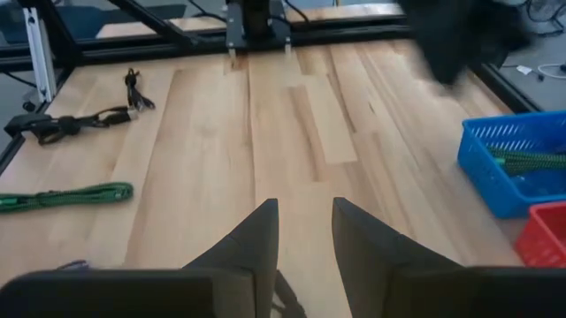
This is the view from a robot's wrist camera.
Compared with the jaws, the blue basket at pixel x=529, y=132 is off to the right.
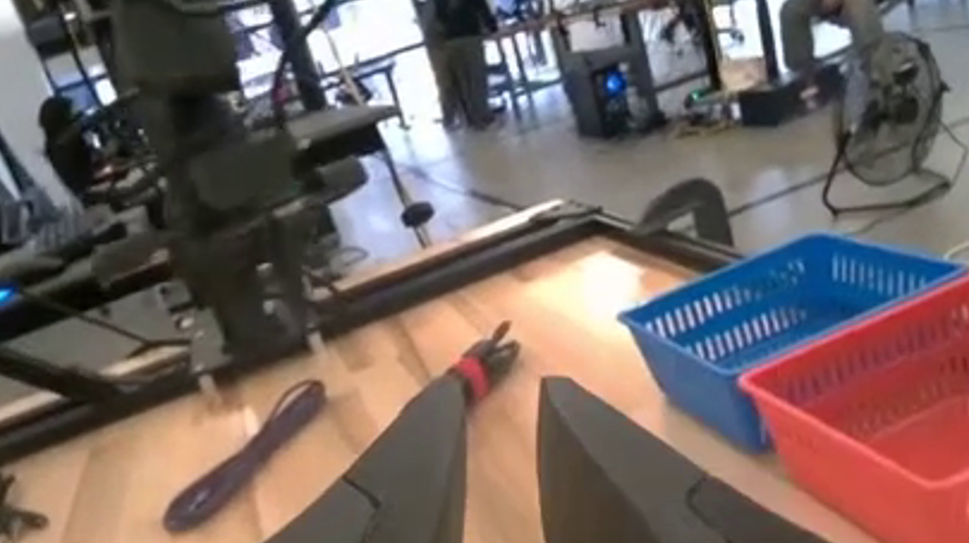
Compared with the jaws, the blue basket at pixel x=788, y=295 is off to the right.
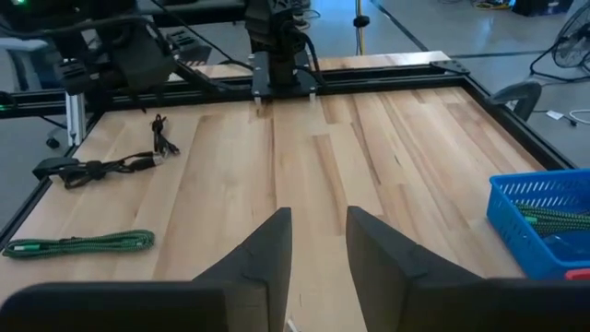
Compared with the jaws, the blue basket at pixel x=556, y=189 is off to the right.
